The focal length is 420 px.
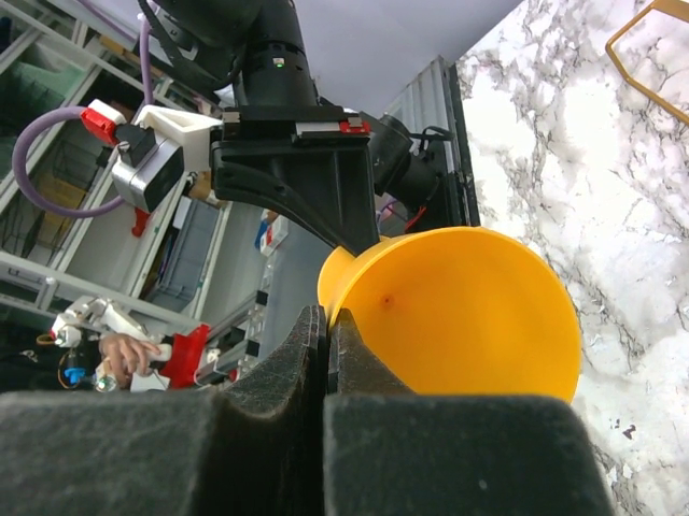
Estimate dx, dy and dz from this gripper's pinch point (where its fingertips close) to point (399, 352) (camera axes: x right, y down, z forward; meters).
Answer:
(0.030, 0.022, 0.045)

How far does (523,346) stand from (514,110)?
0.443 metres

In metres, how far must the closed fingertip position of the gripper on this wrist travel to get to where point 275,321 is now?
0.702

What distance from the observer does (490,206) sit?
0.491 meters

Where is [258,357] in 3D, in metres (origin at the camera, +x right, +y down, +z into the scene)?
(-0.174, 0.189, 0.827)

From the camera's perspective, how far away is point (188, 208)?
228.3 centimetres

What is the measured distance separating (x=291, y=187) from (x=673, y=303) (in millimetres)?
284

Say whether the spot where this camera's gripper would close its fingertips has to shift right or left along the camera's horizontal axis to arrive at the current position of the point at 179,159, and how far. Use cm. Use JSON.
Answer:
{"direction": "left", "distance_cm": 10.1}

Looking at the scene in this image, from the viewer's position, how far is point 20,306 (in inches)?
77.21

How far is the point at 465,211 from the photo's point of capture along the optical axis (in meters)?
0.523

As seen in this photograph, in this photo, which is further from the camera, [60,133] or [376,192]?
[60,133]

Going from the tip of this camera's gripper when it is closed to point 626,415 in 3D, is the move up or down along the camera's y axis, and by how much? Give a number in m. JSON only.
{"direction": "down", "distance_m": 0.091}

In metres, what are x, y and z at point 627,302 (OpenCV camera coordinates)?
(0.219, 0.033, 0.327)

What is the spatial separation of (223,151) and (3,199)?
6.595 feet

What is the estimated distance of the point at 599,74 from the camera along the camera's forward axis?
43.8 centimetres

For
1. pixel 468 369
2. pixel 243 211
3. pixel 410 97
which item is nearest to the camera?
pixel 468 369

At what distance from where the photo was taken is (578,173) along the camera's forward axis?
0.410 m

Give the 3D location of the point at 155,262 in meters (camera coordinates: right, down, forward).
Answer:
(-0.954, 0.009, 2.084)

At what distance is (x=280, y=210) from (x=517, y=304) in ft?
0.581

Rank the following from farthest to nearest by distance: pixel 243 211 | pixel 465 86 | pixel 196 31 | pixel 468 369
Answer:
pixel 243 211
pixel 465 86
pixel 196 31
pixel 468 369

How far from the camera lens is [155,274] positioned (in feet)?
6.806

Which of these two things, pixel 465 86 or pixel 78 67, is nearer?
pixel 465 86

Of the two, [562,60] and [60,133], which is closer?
[562,60]

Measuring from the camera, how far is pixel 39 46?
217.1cm

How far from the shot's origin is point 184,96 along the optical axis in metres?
2.365

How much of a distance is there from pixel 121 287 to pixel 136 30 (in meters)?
1.729

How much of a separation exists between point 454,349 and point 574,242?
262 millimetres
